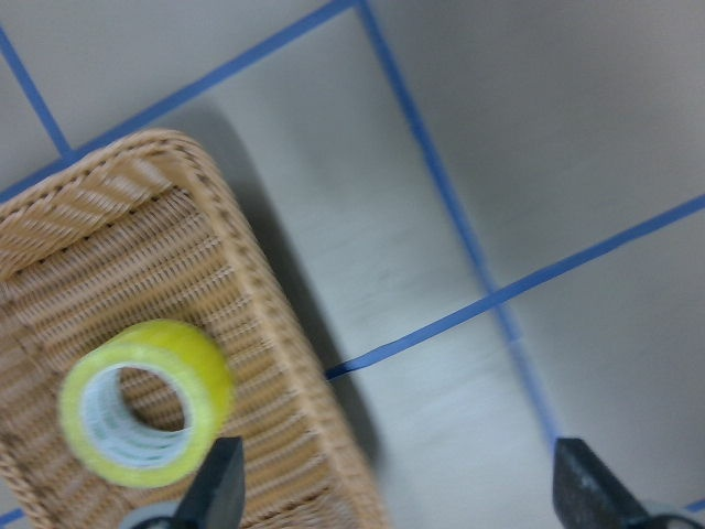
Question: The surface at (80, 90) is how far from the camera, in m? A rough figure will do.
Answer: 0.38

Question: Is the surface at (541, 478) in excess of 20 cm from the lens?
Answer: yep

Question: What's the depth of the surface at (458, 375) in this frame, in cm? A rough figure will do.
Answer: 42

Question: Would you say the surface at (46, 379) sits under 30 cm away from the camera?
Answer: nope

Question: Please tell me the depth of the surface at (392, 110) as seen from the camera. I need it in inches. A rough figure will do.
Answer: 15

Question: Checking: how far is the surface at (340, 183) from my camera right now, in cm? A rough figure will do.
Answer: 39

